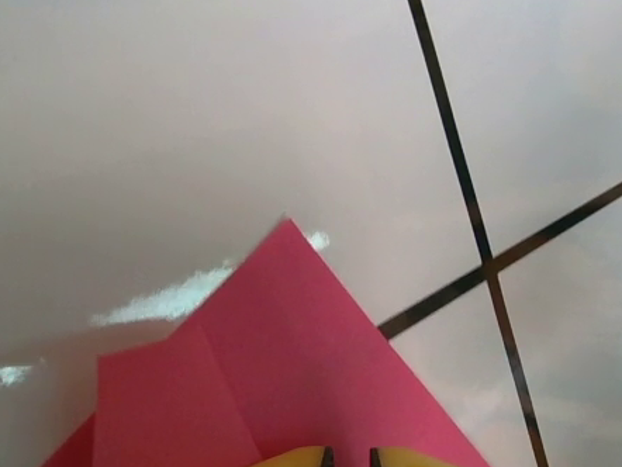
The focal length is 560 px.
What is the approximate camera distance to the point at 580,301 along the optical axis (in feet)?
0.463

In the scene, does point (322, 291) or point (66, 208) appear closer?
point (66, 208)

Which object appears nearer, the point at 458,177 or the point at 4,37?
the point at 4,37

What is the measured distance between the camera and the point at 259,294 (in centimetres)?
9.1

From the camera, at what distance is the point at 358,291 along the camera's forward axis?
102mm

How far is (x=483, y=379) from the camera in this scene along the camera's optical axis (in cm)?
11.9

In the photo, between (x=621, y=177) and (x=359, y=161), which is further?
(x=621, y=177)

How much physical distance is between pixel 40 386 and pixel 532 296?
0.105m

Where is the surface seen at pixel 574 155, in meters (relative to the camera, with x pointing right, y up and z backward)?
(0.070, 0.021, -0.144)

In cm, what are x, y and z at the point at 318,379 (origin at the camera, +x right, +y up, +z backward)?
(0.1, -2.5, -9.6)

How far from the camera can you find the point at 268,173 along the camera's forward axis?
3.70 inches

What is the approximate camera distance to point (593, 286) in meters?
0.145

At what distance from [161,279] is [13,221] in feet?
0.067

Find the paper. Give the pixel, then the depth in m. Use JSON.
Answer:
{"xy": [276, 350], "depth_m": 0.092}

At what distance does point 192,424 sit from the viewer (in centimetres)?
8.3

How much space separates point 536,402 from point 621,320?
44 millimetres

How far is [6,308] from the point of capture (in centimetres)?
7.2

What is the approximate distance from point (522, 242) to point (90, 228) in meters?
0.095
